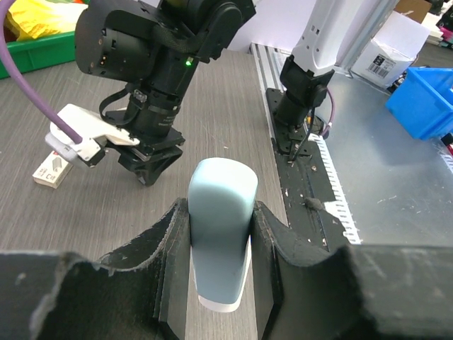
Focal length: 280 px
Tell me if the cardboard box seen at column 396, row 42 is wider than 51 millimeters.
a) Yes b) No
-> a
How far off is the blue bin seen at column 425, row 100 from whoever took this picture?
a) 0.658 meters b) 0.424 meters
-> a
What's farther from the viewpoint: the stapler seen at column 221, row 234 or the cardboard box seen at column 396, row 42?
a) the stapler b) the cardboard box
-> b
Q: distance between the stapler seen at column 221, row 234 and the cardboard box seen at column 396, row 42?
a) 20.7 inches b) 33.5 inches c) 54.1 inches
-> b
